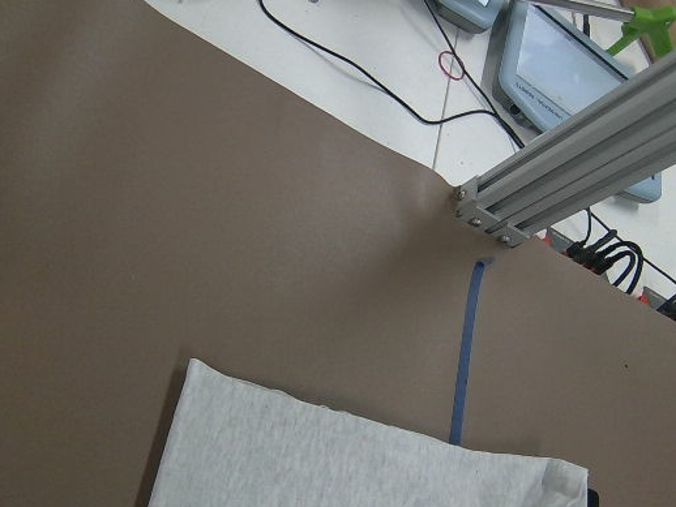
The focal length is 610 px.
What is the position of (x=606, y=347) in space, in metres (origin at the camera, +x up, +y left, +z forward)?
(-0.085, -0.243, 0.552)

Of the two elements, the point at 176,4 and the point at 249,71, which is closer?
the point at 249,71

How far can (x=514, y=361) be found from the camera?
0.49m

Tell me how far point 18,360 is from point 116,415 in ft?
0.19

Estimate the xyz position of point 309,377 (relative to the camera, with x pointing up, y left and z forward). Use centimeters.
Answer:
(-8.0, 1.8, 38.9)

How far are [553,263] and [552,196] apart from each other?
0.369 ft

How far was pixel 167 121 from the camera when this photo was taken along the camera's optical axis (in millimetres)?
404

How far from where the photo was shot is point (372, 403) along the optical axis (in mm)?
405

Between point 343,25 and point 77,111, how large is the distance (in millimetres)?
396

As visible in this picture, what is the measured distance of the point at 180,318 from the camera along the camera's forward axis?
0.36 m

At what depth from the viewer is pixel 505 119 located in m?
0.78

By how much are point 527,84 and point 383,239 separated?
436 mm

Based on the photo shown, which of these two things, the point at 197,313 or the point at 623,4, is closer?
the point at 197,313

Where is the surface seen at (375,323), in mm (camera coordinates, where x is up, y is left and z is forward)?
(-50, -26, 430)

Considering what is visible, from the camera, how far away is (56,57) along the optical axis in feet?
1.25

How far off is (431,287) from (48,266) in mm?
270

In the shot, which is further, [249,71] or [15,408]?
[249,71]

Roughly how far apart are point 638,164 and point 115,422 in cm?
36.9

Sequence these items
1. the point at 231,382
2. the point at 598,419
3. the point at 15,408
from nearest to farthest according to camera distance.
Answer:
the point at 15,408
the point at 231,382
the point at 598,419

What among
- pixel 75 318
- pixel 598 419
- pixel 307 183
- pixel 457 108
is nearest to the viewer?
pixel 75 318

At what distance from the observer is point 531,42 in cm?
82.6

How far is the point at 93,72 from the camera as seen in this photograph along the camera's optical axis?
1.276 ft

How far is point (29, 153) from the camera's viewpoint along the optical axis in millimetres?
350
